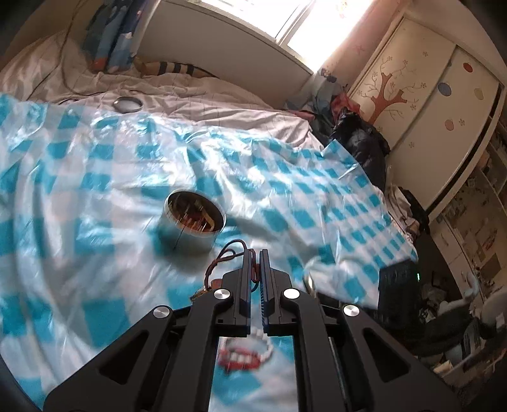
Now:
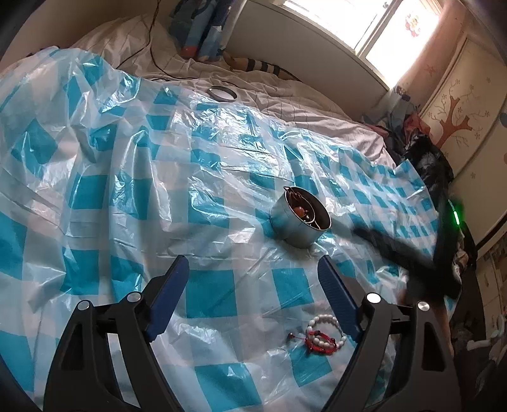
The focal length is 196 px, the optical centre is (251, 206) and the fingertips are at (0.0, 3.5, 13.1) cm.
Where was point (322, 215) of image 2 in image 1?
[216, 216]
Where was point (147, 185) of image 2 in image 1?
[41, 222]
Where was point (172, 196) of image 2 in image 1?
[63, 230]
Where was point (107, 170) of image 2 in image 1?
[12, 213]
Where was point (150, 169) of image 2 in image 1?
[43, 206]
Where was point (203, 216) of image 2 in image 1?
[88, 246]
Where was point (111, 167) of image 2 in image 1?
[14, 209]
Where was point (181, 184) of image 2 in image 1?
[70, 214]
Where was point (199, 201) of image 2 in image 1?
[86, 229]
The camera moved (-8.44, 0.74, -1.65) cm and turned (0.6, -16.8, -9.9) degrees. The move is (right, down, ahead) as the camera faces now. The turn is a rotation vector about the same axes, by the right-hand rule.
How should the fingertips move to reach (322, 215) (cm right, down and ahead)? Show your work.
In image 1: (216, 216)
Lens distortion: small
With the camera's turn undone = (216, 216) rotated by (-0.6, 16.8, 9.9) degrees = (272, 217)
Disparity in x = 272 - 322 = -50 px
Pixels from centre = 272 - 251 = 21 px
Depth = (focal length * move right - pixels from centre * move ahead) / disparity = (196 * (-8.44) - 21 * (-1.65)) / (-50) = (-1654.24 - (-34.65)) / (-50) = -1619.59 / (-50) = 32.4 cm
Right of the camera: about 12.2 cm
Down from the camera: about 1.5 cm
From the fingertips = (right, down, depth) - fingertips = (12.2, 1.5, 32.4) - (0.0, 3.5, 13.1) = (12.2, -2.0, 19.3) cm
Would closing now pinch that exact spot? no
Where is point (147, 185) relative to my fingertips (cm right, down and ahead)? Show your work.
In image 1: (41, 222)
Lens distortion: too large to triangulate
Estimated depth: about 22.5 cm
Right of the camera: about -13.4 cm
Down from the camera: about -2.7 cm
From the fingertips = (right, down, depth) - fingertips = (-13.4, -2.7, 22.5) - (0.0, 3.5, 13.1) = (-13.4, -6.2, 9.4) cm
Would closing now pinch that exact spot? no
